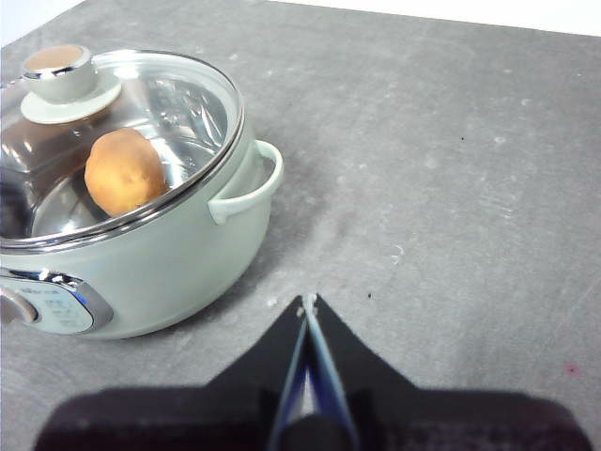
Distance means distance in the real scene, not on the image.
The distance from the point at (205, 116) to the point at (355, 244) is 184 mm.
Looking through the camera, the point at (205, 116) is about 390 mm away.
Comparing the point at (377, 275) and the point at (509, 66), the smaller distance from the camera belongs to the point at (377, 275).
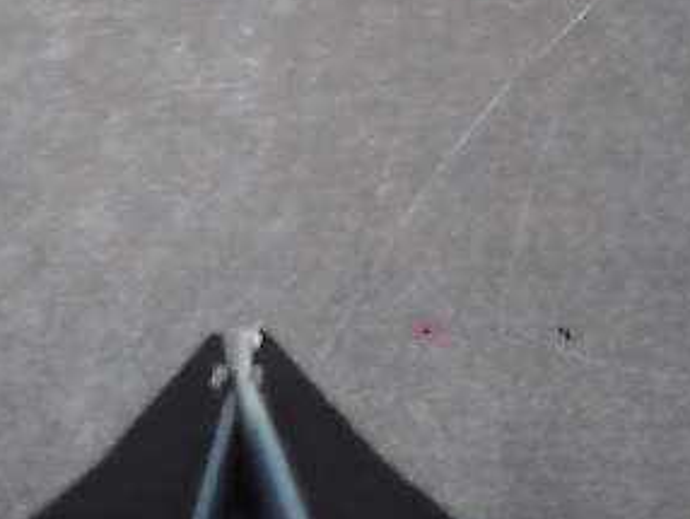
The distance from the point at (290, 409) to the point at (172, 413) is 12 mm.
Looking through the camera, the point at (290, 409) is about 109 mm away.
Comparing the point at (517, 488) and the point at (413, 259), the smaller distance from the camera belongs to the point at (517, 488).
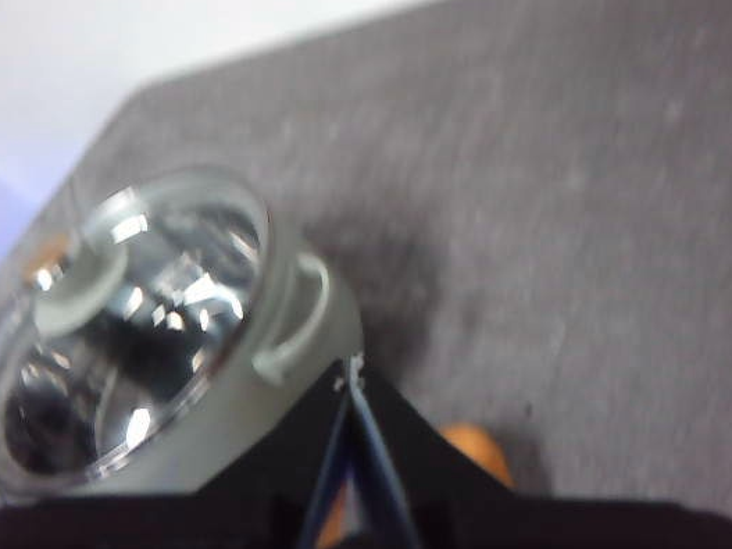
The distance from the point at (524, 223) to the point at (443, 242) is 63 mm.
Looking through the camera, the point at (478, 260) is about 461 mm away.
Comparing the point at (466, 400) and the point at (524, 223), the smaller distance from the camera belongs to the point at (466, 400).
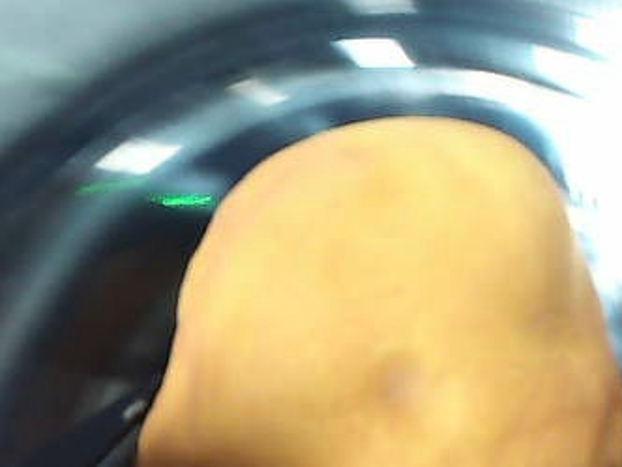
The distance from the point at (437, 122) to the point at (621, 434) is 45 mm.
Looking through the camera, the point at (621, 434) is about 98 mm away.
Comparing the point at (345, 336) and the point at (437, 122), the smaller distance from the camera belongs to the point at (345, 336).
